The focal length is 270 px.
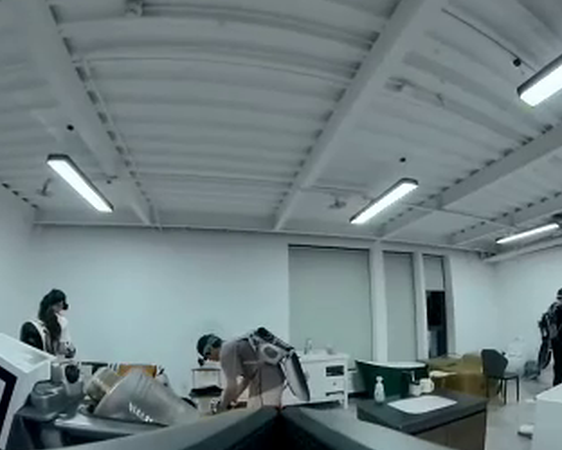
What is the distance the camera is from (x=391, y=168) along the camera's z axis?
2.937m

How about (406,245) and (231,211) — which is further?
(406,245)

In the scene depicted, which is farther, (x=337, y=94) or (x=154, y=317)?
(x=154, y=317)

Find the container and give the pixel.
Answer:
[137, 398]

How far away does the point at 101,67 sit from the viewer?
5.308 ft

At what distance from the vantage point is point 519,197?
320.7cm

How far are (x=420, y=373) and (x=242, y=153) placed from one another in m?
3.862

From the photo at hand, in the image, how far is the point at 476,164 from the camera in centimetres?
270.5

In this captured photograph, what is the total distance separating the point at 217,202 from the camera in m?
3.834

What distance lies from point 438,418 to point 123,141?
10.817ft

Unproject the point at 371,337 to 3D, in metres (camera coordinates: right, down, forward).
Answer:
(1.613, 1.931, 4.350)

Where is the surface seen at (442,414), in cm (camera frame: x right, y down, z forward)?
(94.5, 105.1, 118.0)

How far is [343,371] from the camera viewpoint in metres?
3.501

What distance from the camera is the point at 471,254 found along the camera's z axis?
5130mm

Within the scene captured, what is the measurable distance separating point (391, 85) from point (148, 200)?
3.233 m

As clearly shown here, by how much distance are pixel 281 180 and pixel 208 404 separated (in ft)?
9.721

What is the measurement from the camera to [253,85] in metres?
1.937

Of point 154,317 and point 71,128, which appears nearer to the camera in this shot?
point 71,128
